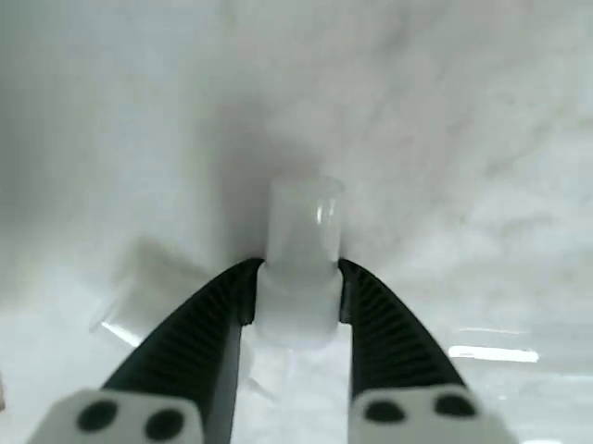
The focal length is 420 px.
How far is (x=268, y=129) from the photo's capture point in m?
0.126

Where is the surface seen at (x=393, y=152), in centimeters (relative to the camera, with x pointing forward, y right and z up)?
(13.1, 2.8, 2.2)

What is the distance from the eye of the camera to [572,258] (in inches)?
5.99

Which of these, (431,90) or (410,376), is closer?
(410,376)

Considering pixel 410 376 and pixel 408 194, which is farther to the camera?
pixel 408 194

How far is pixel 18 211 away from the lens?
0.448ft

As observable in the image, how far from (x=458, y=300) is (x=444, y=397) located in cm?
8.2

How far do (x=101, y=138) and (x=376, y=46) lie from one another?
8.5 cm

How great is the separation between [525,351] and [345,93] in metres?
0.128

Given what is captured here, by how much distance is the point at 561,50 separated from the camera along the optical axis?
119 mm

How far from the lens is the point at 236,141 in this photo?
12.8 cm

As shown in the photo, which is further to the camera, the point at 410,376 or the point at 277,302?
the point at 277,302

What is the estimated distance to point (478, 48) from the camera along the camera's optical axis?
11.8 centimetres

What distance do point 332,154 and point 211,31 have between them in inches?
1.91

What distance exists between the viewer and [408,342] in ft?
0.327

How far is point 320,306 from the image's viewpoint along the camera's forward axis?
0.421 ft

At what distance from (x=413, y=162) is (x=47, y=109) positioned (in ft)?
0.362

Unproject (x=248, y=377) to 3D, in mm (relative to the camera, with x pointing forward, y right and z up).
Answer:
(176, -24, -66)

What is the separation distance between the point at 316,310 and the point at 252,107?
0.210 ft

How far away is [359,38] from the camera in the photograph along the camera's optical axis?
115 millimetres

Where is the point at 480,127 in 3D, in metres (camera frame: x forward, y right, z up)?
(0.129, 0.054, 0.029)
